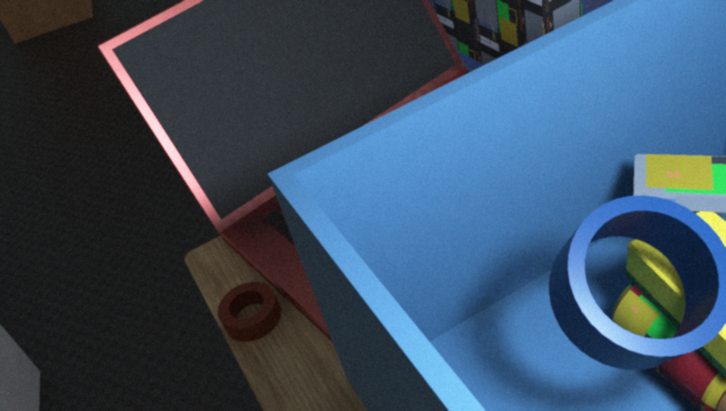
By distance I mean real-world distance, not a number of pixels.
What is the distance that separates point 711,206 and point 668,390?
0.441 ft

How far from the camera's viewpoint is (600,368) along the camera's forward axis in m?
0.568

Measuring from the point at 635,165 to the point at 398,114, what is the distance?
0.675 ft

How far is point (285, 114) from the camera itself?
79.0cm

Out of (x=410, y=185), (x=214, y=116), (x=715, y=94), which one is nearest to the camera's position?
(x=410, y=185)

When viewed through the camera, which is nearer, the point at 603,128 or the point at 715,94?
the point at 603,128

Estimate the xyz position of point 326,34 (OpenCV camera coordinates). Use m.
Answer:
(-0.039, -0.182, 0.811)

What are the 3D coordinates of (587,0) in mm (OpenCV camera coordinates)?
(284, -259, 960)

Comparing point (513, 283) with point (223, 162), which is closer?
point (513, 283)

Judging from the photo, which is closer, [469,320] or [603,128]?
[603,128]

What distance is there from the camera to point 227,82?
76.5 centimetres

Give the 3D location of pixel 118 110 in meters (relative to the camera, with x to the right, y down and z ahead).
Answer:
(-0.903, -0.353, 2.807)

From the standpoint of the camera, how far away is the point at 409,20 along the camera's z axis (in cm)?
85.3

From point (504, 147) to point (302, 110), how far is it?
1.025ft

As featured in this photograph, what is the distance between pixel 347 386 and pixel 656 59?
346mm

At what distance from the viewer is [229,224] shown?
765 mm

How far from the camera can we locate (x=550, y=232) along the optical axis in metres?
0.618

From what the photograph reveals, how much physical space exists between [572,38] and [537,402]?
0.859ft

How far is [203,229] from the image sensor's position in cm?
220.5

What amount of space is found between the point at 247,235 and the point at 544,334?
0.306 m

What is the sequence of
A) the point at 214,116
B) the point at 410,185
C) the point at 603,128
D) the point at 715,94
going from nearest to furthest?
the point at 410,185
the point at 603,128
the point at 715,94
the point at 214,116

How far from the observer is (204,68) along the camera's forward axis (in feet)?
2.480

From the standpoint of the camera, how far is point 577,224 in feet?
2.068
